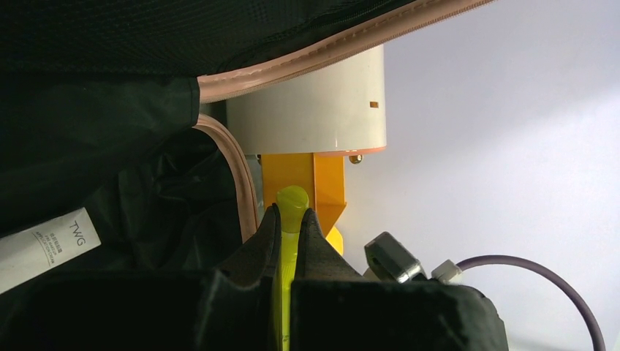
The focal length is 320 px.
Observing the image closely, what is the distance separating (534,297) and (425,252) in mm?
280

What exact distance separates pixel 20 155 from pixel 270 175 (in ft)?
0.927

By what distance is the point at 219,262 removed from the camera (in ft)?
1.250

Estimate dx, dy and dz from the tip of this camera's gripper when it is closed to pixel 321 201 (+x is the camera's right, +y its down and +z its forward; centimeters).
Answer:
(3.0, 2.9, 46.1)

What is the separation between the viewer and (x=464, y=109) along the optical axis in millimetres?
729

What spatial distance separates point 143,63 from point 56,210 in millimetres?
139

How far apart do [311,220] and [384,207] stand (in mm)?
757

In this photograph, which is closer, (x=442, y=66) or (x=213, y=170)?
(x=213, y=170)

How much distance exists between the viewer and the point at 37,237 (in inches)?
8.56

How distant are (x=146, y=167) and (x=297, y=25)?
21.2cm

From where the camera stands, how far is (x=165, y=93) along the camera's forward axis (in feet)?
0.718

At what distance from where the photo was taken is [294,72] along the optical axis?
0.291 meters

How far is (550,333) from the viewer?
80.1cm

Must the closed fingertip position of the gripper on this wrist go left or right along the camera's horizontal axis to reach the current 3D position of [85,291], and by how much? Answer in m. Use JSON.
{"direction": "left", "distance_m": 0.017}

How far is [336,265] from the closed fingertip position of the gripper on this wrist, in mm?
69

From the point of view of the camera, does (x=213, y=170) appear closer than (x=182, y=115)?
No

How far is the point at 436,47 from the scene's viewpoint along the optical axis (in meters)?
0.711

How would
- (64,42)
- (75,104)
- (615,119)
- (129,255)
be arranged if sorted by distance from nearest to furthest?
1. (64,42)
2. (75,104)
3. (129,255)
4. (615,119)

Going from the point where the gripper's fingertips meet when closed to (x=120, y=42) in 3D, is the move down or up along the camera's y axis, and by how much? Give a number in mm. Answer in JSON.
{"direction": "up", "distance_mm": 83}

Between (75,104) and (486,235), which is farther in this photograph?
(486,235)

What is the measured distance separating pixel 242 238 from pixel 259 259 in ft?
0.953

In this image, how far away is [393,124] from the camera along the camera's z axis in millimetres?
785

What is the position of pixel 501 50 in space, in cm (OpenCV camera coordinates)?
(41.6, -27.4, 67.7)

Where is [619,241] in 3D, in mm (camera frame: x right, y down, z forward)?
(710, 147, 715)

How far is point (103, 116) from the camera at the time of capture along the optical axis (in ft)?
0.579

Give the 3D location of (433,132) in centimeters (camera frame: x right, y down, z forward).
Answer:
(30.3, -10.8, 76.3)

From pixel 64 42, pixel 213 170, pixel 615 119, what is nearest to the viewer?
pixel 64 42
